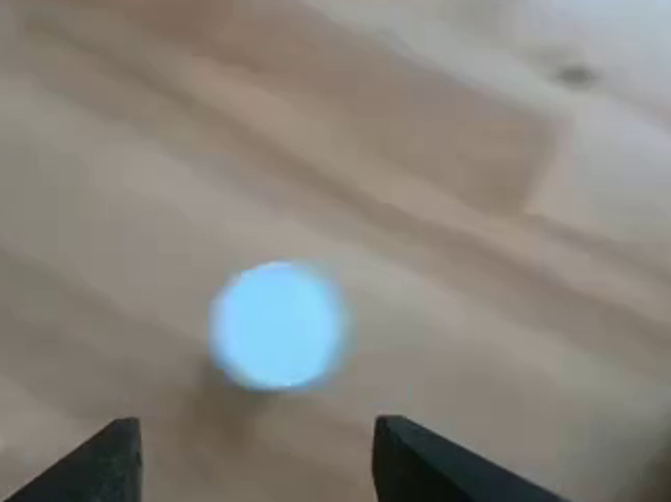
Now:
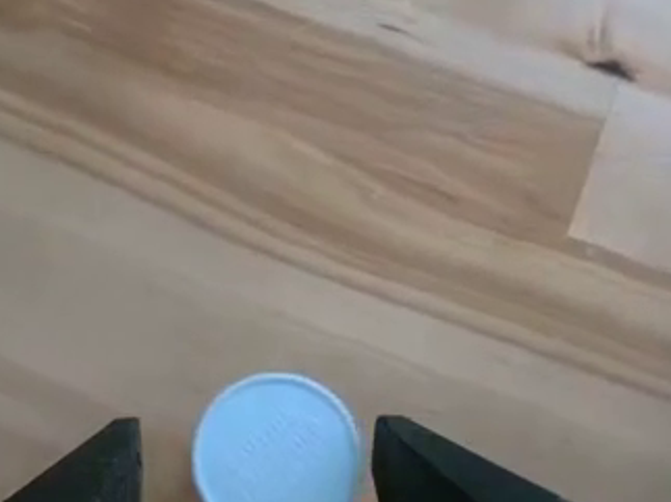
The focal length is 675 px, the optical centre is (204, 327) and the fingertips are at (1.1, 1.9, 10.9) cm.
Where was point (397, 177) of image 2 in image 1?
[391, 153]
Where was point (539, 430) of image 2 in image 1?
[495, 368]
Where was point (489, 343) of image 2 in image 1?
[456, 291]
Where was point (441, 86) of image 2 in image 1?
[429, 81]
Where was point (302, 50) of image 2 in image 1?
[318, 43]
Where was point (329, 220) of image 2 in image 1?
[332, 181]
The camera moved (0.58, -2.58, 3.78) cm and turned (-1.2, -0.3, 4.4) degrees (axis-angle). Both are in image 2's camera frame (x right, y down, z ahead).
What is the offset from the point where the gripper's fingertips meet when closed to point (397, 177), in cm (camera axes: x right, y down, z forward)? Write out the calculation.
In image 1: (391, 153)
Lens distortion: small
Without the rotation = (391, 153) rotated by (1.2, 0.3, -4.4) degrees = (381, 123)
Parallax in y = 123 - 177 = -54 px
Pixels from centre = 123 - 327 = -204 px
Depth = (focal length · move down - pixels from centre · move ahead) / parallax = (675 · (-2.58) - (-204) · 3.78) / (-54) = (-1741.5 - (-771.12)) / (-54) = -970.38 / (-54) = 18.0 cm
Right of the camera = (x - centre x) · depth / focal length = (397 - 204) · 18.0 / 675 = 5.1 cm
Down from the camera = (y - centre y) · depth / focal length = (177 - 327) · 18.0 / 675 = -4.0 cm
Offset = (right, down, depth) - fingertips = (5.1, -4.0, 18.0) - (1.1, 1.9, 10.9) = (4.0, -5.9, 7.1) cm
Between the fingers? no
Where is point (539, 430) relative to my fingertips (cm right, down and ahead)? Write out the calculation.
In image 1: (495, 368)
Lens distortion: small
Without the rotation = (495, 368) rotated by (1.2, 0.3, -4.4) degrees = (501, 331)
Parallax in y = 331 - 430 = -99 px
Pixels from centre = 331 - 327 = 4 px
Depth = (focal length · move down - pixels from centre · move ahead) / parallax = (675 · (-2.58) - 4 · 3.78) / (-99) = (-1741.5 - 15.12) / (-99) = -1756.62 / (-99) = 17.7 cm
Right of the camera = (x - centre x) · depth / focal length = (539 - 204) · 17.7 / 675 = 8.8 cm
Down from the camera = (y - centre y) · depth / focal length = (430 - 327) · 17.7 / 675 = 2.7 cm
Offset = (right, down, depth) - fingertips = (8.8, 2.7, 17.7) - (1.1, 1.9, 10.9) = (7.7, 0.8, 6.8) cm
Between the fingers? no
